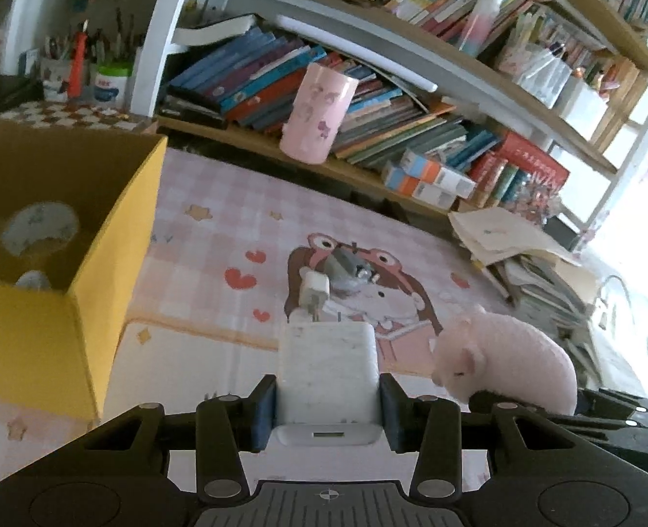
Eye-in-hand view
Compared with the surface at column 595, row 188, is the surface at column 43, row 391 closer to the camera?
yes
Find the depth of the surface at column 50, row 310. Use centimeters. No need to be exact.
13
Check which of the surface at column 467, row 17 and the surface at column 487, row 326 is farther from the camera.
surface at column 467, row 17
